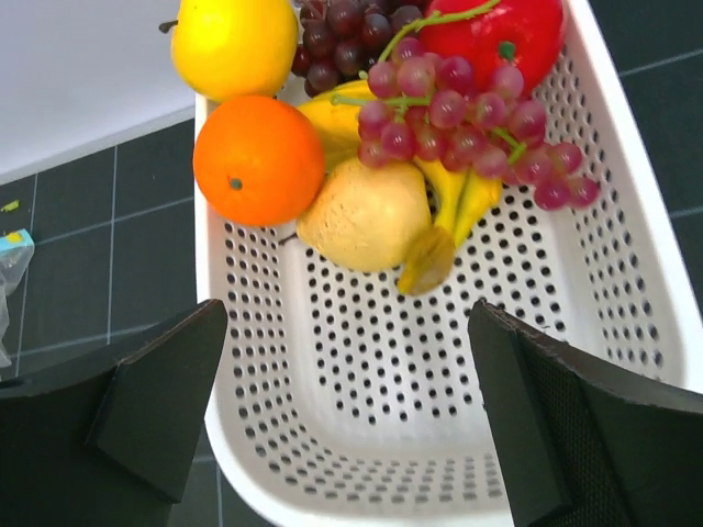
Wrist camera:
<question>Need depth of the pear near column 368, row 213 from the camera. [cm] Digits only.</question>
<answer>24.9</answer>
<question>Does the red fruit near column 516, row 26 or the white basket near column 363, row 461 sit farther from the camera?</question>
<answer>white basket</answer>
<question>how much behind the banana near column 439, row 242 is the spot at column 428, row 307
[cm] Digits only.</question>
<answer>4.3</answer>
<question>The spot at column 572, row 361 — depth? [cm] Digits only.</question>
<answer>9.2</answer>
<question>Estimate the camera's range to the yellow fruit near column 233, row 42. [cm] Digits only.</question>
<answer>23.9</answer>
